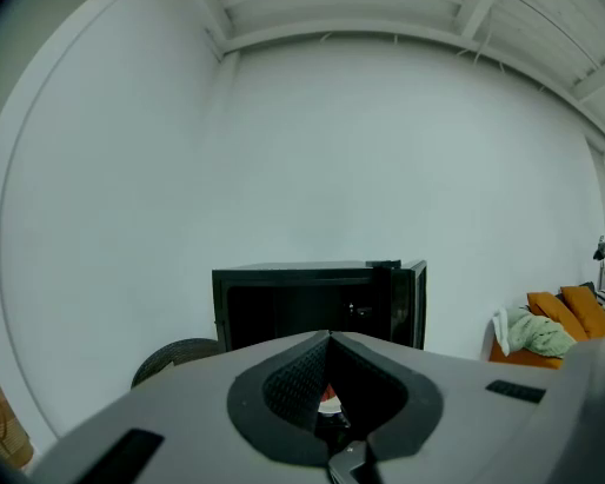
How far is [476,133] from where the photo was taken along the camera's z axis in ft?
2.381

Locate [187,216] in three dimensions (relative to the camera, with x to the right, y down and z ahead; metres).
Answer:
(-0.682, -0.153, 0.980)

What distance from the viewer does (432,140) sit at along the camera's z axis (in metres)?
0.787

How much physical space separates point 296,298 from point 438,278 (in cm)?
74.1

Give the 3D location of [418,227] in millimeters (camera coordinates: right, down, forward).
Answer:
(588, -75, 790)

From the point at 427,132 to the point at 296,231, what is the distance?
0.967m

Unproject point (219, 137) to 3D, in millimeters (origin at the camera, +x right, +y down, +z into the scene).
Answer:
(-537, -655, 1003)

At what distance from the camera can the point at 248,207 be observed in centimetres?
93.7

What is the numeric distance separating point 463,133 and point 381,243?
92.5 cm

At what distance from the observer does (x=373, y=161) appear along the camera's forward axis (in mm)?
845

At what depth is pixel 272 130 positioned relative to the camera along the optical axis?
0.951 meters

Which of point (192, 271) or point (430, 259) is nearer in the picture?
point (430, 259)

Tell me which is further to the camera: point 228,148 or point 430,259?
point 228,148

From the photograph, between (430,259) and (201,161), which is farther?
(201,161)

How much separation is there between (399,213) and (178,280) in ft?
4.043

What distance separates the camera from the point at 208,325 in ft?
3.008

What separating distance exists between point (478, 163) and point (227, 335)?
1.454 metres

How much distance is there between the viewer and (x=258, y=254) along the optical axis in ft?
3.001

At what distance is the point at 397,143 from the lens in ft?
2.708

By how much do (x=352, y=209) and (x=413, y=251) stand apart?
383 millimetres

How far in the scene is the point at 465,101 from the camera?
0.738m
